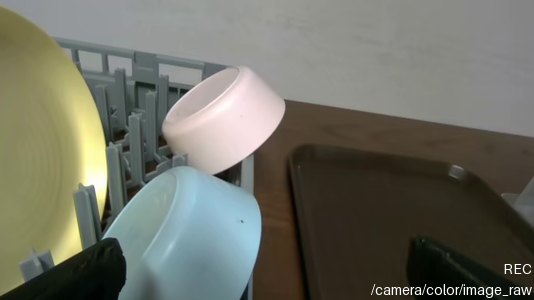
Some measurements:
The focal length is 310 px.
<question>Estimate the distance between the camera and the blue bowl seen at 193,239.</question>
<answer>Approx. 149mm.</answer>
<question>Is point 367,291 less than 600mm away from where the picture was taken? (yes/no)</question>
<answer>Yes.</answer>
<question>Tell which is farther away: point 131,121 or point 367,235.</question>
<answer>Point 367,235.</answer>
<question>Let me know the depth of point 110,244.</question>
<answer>Approx. 91mm.</answer>
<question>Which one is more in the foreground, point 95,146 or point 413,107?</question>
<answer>Point 95,146.</answer>
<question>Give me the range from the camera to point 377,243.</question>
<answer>Approx. 331mm.</answer>
